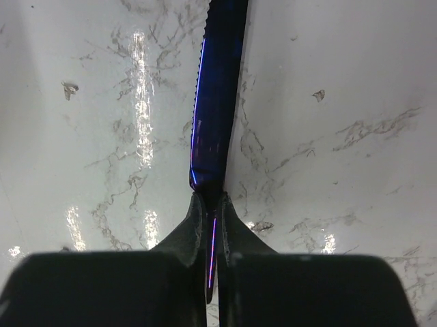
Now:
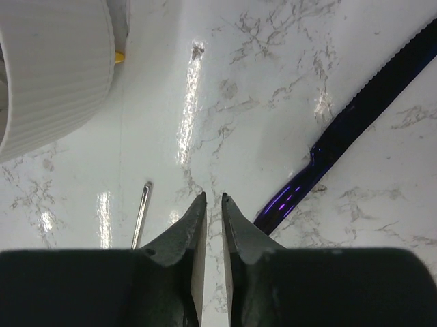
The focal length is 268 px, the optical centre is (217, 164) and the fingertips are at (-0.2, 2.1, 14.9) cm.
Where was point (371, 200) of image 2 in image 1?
[325, 229]
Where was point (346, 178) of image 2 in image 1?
[293, 211]
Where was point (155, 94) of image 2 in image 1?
[33, 148]
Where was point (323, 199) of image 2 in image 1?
[272, 236]
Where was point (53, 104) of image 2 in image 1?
out of view
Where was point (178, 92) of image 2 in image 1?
[63, 142]
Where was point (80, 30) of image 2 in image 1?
out of view
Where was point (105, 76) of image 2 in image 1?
out of view
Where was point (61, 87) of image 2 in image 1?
out of view
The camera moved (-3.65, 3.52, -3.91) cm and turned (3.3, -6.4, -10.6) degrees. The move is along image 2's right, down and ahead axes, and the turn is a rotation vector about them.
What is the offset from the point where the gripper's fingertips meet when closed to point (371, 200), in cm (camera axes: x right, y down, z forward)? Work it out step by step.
Match in image 1: (325, 229)
Lens distortion: small
With the camera's turn undone = (325, 229) rotated by (-3.3, 6.4, 10.6) degrees = (347, 272)
Parallax in y = 272 − 200 = 72 px
Pixels from centre = 272 − 164 = 108 px
Depth = (focal length × move down − pixels from centre × move ahead) ÷ parallax = (268 × 3.52 − 108 × (-3.91)) ÷ 72 = (943.36 − (-422.28)) ÷ 72 = 1365.64 ÷ 72 = 19.0 cm
Right of the camera ≈ 11.1 cm
Down from the camera ≈ 2.6 cm
From the fingertips = (right, down, depth) − fingertips = (11.1, 2.6, 19.0) − (-0.2, 2.1, 14.9) = (11.3, 0.5, 4.1) cm
Between the fingers? no
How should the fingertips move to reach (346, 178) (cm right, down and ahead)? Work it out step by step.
Match in image 1: (293, 211)
Lens distortion: small
With the camera's turn undone = (293, 211) rotated by (-3.3, 6.4, 10.6) degrees = (316, 246)
Parallax in y = 246 − 178 = 68 px
Pixels from centre = 246 − 164 = 82 px
Depth = (focal length × move down − pixels from centre × move ahead) ÷ parallax = (268 × 3.52 − 82 × (-3.91)) ÷ 68 = (943.36 − (-320.62)) ÷ 68 = 1263.98 ÷ 68 = 18.6 cm
Right of the camera = (x − centre x) × depth ÷ focal length = (346 − 217) × 18.6 ÷ 268 = 9.0 cm
Down from the camera = (y − centre y) × depth ÷ focal length = (178 − 164) × 18.6 ÷ 268 = 1.0 cm
From the fingertips = (right, down, depth) − fingertips = (9.0, 1.0, 18.6) − (-0.2, 2.1, 14.9) = (9.2, -1.1, 3.7) cm
Between the fingers? no
